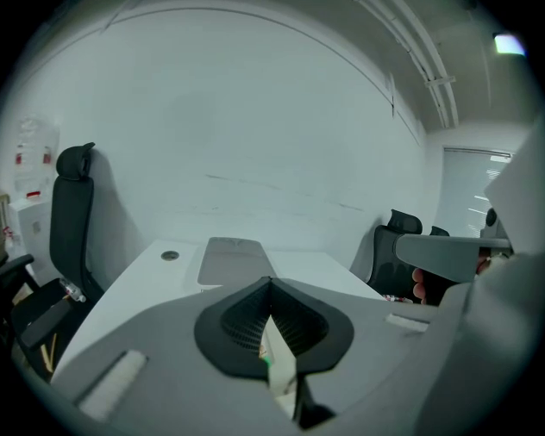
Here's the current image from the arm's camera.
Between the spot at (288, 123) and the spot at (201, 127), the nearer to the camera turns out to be the spot at (201, 127).
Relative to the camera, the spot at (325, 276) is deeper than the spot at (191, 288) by 21.1 cm.
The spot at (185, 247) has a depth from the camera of 48.9 cm.
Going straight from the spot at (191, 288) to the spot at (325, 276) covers 51.3 cm.
